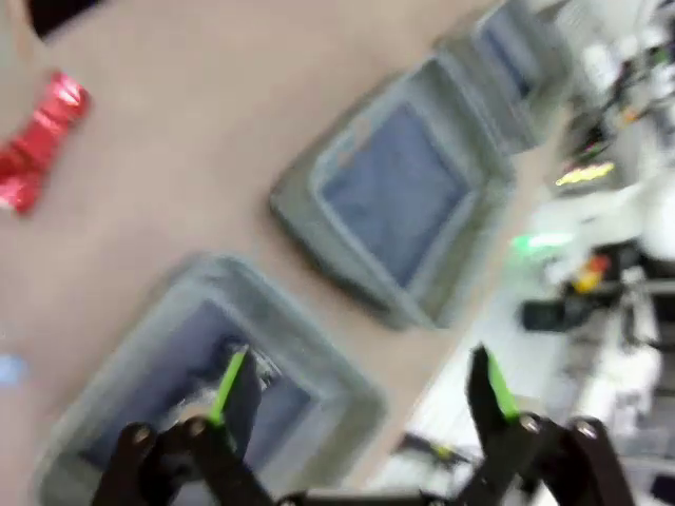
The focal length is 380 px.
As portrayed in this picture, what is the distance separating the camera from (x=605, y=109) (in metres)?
1.37

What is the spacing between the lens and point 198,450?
86 mm

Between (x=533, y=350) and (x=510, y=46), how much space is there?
0.69 meters

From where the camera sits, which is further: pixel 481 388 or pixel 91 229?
pixel 91 229

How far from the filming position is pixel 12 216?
250 mm

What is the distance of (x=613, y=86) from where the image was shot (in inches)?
52.96

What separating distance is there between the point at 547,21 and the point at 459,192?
60.09 inches

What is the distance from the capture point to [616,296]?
93.9cm

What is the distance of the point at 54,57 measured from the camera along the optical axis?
0.864 ft

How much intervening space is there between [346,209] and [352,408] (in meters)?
0.21

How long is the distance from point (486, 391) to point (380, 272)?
22.5 centimetres

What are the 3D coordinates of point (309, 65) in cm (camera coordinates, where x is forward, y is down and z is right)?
(41.4, -22.8, -3.7)

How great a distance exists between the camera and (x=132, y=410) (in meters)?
0.29

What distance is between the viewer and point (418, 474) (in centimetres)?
60.7

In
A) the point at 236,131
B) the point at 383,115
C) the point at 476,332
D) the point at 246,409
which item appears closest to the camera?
the point at 246,409

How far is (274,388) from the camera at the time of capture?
368 mm

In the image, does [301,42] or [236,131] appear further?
[301,42]

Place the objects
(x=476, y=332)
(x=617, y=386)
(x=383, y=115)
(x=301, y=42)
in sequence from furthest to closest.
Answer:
(x=617, y=386) > (x=476, y=332) > (x=383, y=115) > (x=301, y=42)

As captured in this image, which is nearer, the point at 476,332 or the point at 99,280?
the point at 99,280

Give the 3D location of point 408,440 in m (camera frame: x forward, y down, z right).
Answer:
(0.590, 0.305, 0.114)

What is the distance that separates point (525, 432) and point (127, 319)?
0.32m

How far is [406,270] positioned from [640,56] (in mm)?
1635

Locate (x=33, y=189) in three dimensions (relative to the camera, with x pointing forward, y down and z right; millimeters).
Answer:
(236, -57, -251)
